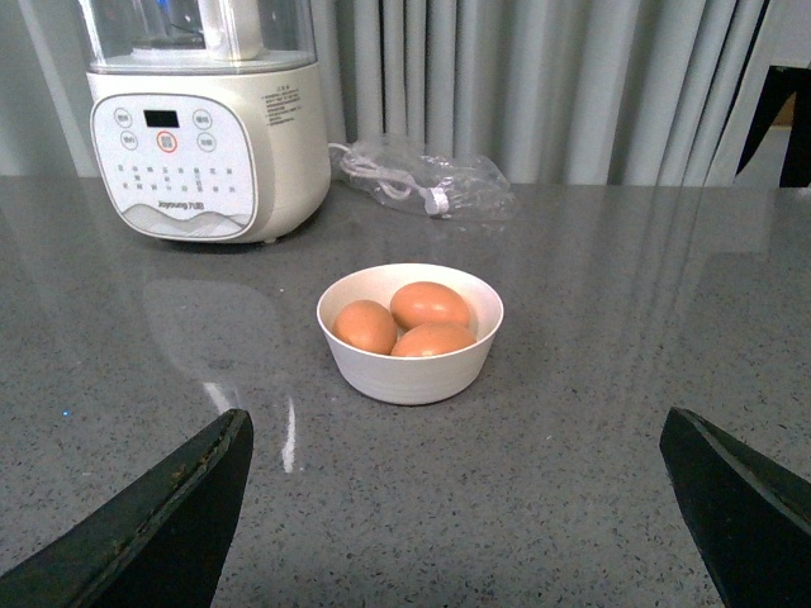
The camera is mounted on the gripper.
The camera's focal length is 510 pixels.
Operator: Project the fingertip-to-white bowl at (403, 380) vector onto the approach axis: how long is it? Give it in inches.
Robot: Around 6.2 inches
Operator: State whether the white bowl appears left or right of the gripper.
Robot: Left
